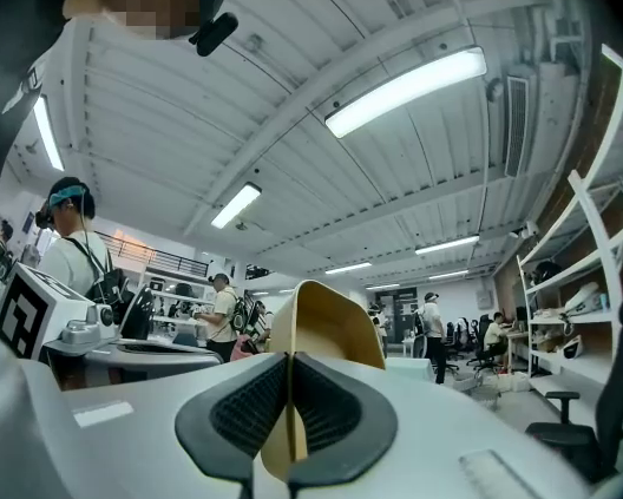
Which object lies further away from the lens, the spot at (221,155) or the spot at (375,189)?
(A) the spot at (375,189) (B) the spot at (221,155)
A
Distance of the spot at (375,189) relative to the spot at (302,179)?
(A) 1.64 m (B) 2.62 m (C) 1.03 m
C
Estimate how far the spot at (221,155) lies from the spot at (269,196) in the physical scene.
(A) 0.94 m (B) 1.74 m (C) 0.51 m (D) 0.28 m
A
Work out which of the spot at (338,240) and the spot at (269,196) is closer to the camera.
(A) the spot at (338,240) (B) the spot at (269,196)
B
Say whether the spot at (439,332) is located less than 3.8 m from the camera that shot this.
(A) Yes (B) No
A
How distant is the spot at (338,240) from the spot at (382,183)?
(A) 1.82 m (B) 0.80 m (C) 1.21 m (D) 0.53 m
A
